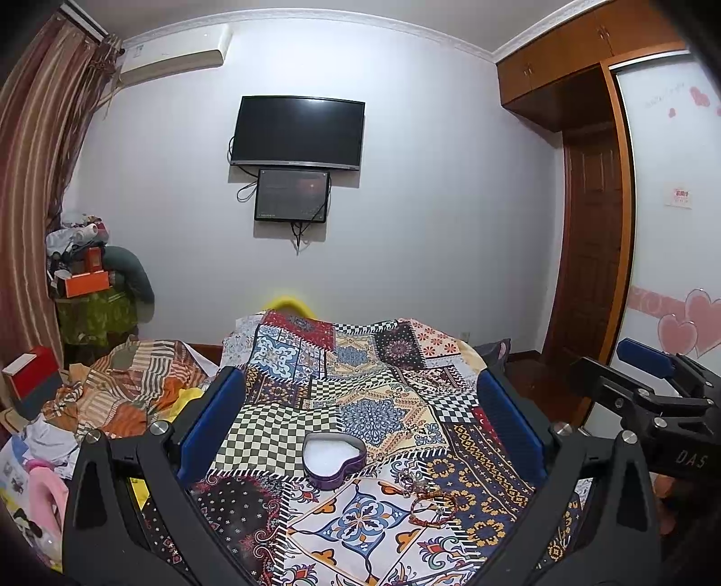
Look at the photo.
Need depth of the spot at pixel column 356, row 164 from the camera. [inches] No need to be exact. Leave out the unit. 56
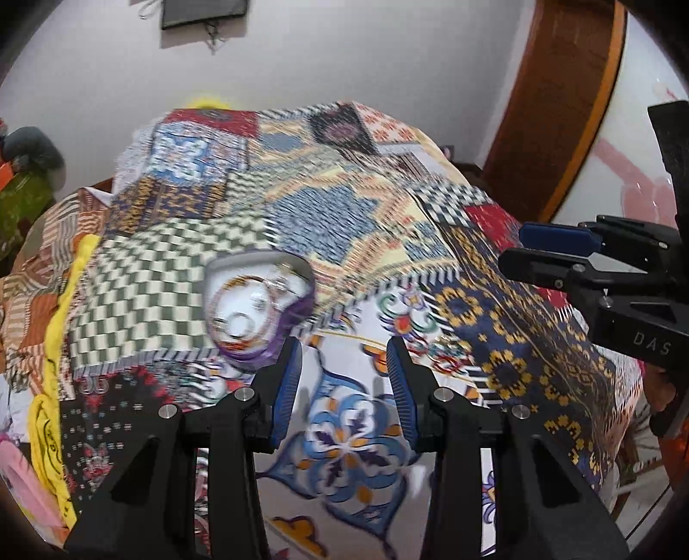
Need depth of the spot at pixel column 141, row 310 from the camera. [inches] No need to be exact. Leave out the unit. 7
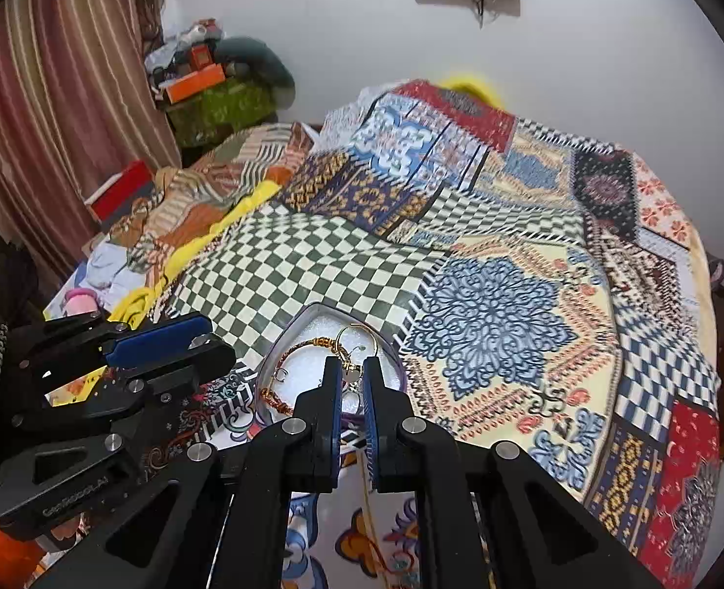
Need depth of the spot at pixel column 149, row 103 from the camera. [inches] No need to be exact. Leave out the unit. 43
